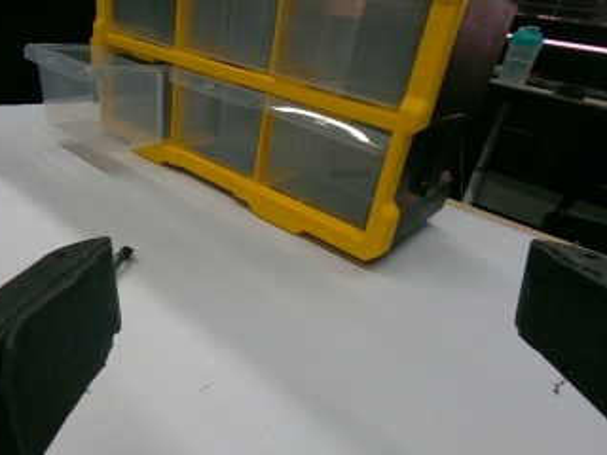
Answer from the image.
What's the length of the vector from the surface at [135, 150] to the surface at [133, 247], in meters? 0.203m
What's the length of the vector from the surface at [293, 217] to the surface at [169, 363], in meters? 0.172m
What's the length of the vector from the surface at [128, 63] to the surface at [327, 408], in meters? 0.390m
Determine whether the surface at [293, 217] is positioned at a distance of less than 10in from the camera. Nope
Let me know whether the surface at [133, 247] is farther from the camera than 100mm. Yep
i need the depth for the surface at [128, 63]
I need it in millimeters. 419mm
